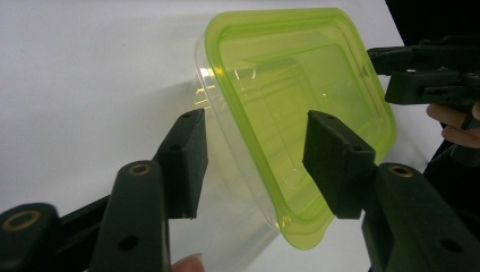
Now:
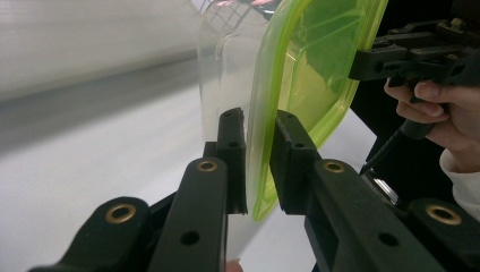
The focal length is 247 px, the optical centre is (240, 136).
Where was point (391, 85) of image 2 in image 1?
moved
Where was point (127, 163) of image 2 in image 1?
[174, 69]
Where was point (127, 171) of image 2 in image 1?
[172, 80]
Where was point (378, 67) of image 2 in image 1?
moved
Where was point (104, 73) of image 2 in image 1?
out of view
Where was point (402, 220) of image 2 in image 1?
on the gripper
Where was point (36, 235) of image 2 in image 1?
[18, 135]
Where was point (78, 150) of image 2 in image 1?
[107, 23]
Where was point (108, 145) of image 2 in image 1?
[151, 33]
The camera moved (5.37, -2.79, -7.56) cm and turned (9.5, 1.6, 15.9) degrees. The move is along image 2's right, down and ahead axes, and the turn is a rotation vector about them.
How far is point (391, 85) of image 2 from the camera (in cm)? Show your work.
In image 1: it moved, so can't triangulate
Depth by eye ~ 23.6 cm
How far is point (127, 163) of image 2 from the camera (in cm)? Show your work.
In image 1: (174, 69)
Lens distortion: small
Without the rotation = (174, 69) rotated by (-9.5, -1.6, -15.9) degrees = (158, 132)
Shift in x = 158 - 127 = 31 px
Pixels from centre = 158 - 240 = -82 px
Depth = (focal length * move right - pixels from centre * move ahead) / shift = (247 * 5.37 - (-82) * (-7.56)) / 31 = (1326.39 - 619.92) / 31 = 706.47 / 31 = 22.8 cm
